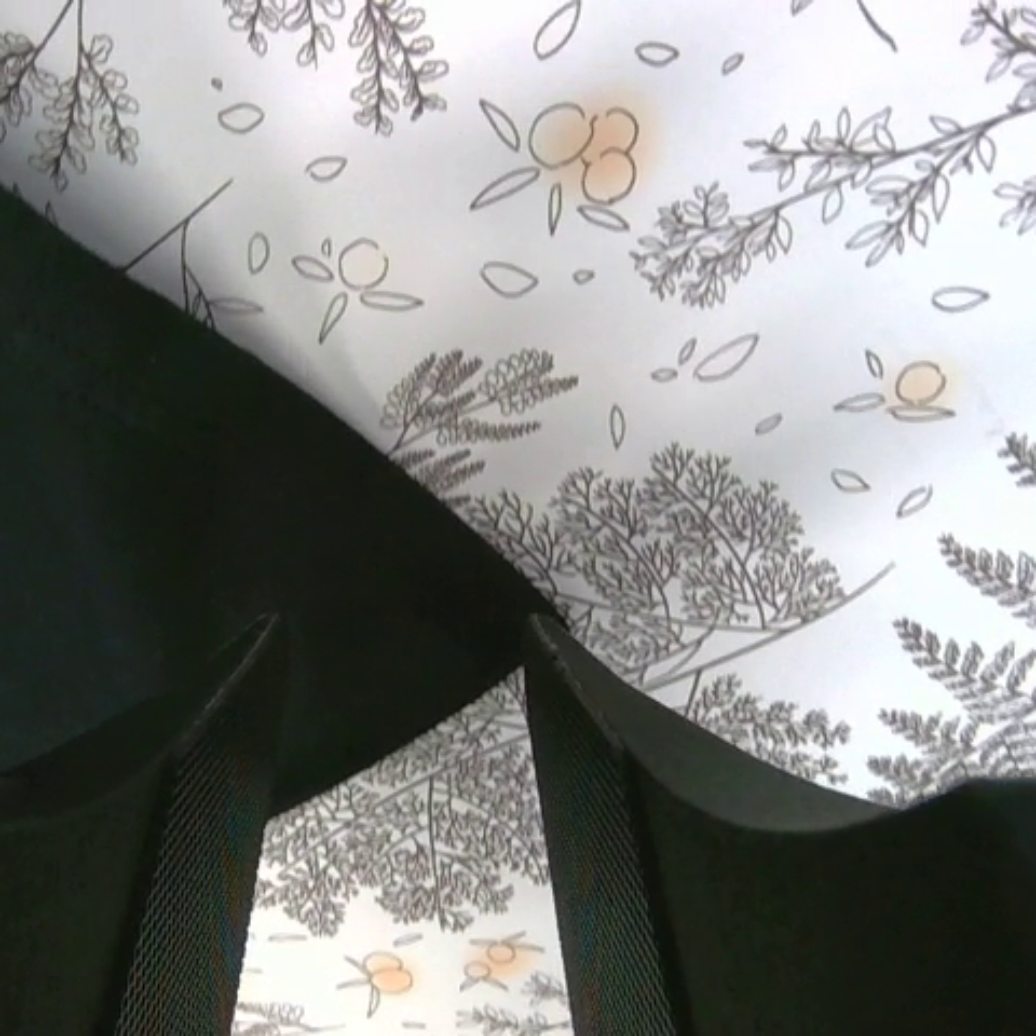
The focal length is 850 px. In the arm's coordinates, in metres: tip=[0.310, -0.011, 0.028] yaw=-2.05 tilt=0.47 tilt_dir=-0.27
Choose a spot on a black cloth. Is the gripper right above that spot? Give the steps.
Black cloth: pixel (14, 491)
Going straight down, the gripper lands at: (412, 596)
Gap right in the image ≈ -0.075 m
Gap up in the image ≈ 0.020 m
Image right, in the arm's axes = (cos(yaw), sin(yaw)) = (cos(-2.05), sin(-2.05)) = (-0.461, -0.887)
Image up, in the arm's axes = (-sin(yaw), cos(yaw)) = (0.887, -0.461)
Move = gap right * image right + gap up * image up = -0.075 * (-0.461, -0.887) + 0.020 * (0.887, -0.461) = (0.052, 0.057) m
Goal = tip + move = (0.310, -0.011) + (0.052, 0.057) = (0.362, 0.046) m
Length of the move = sqrt(0.052^2 + 0.057^2) = 0.077 m
Lined up (within 0.02 m)? 0.077 >= 0.02, so no
